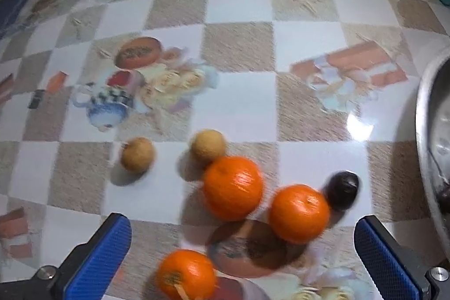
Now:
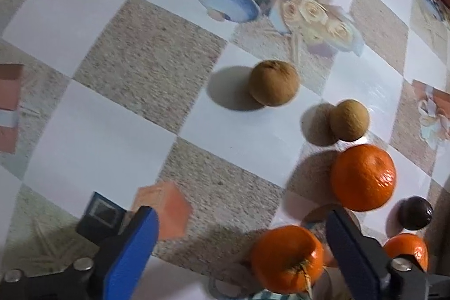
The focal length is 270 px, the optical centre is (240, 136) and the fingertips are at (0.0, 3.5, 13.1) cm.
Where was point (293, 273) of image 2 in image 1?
[172, 286]
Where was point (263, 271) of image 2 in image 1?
[163, 290]
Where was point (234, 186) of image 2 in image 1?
[143, 235]
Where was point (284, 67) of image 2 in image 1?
[132, 143]
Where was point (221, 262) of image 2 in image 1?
[155, 292]
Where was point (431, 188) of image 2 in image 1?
[371, 151]
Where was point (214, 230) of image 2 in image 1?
[140, 269]
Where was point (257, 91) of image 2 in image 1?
[127, 167]
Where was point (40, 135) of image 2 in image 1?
[41, 241]
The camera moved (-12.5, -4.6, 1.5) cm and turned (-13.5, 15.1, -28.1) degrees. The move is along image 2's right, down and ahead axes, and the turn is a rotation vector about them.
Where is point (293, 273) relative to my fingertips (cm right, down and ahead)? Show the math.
Same point in image 1: (172, 286)
Lens distortion: too large to triangulate
Depth ≈ 11.3 cm
Right of the camera ≈ 2.5 cm
Down from the camera ≈ 6.4 cm
Offset = (right, down, depth) − fingertips = (2.5, 6.4, 11.3) − (0.0, 3.5, 13.1) = (2.5, 2.9, -1.8) cm
Would the fingertips close on that exact spot? no
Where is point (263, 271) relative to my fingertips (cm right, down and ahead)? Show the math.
Same point in image 1: (163, 290)
Lens distortion: too large to triangulate
Depth ≈ 11.8 cm
Right of the camera ≈ 1.1 cm
Down from the camera ≈ 6.5 cm
Offset = (right, down, depth) − fingertips = (1.1, 6.5, 11.8) − (0.0, 3.5, 13.1) = (1.1, 3.0, -1.3) cm
Would the fingertips close on that exact spot? no
